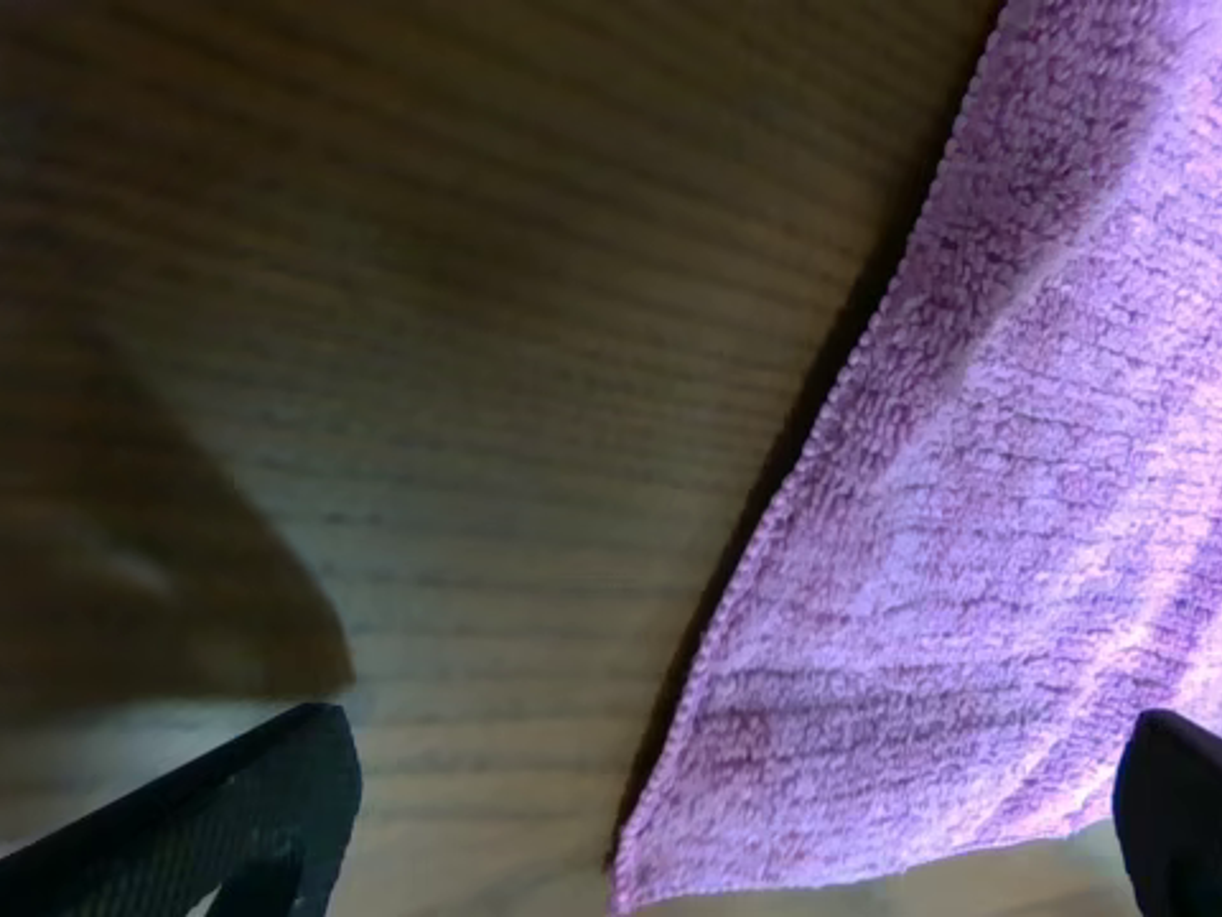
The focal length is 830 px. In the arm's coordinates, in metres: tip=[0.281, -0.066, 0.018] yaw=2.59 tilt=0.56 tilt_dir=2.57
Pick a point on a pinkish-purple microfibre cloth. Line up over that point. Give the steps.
Pinkish-purple microfibre cloth: at (1185, 385)
Where the gripper would land: (609, 609)
Error right in the image ≈ 0.126 m
Error up in the image ≈ 0.012 m
Image right, in the arm's axes = (cos(yaw), sin(yaw)) = (cos(2.59), sin(2.59)) = (-0.852, 0.524)
Image up, in the arm's axes = (-sin(yaw), cos(yaw)) = (-0.524, -0.852)
Move = error right × image right + error up × image up = 0.126 × (-0.852, 0.524) + 0.012 × (-0.524, -0.852) = (-0.114, 0.056) m
Goal = tip + move = (0.281, -0.066) + (-0.114, 0.056) = (0.167, -0.010) m
Length of the move = √((-0.114)² + 0.056²) = 0.127 m
Lined up already (within 0.02 m)? 0.127 ≥ 0.02, so no
